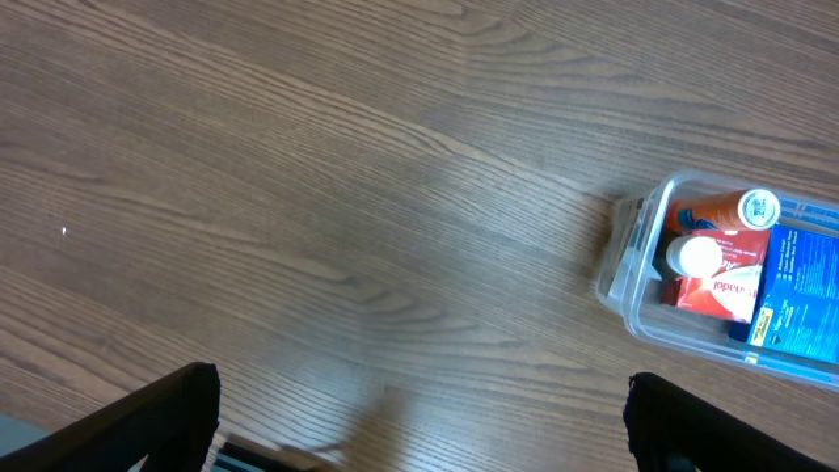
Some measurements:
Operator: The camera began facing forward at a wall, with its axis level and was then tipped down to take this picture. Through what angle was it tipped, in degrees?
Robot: 88 deg.
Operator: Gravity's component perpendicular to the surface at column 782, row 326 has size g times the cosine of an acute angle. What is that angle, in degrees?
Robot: 5 deg.
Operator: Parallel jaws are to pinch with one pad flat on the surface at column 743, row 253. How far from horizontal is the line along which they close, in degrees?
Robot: 88 deg.
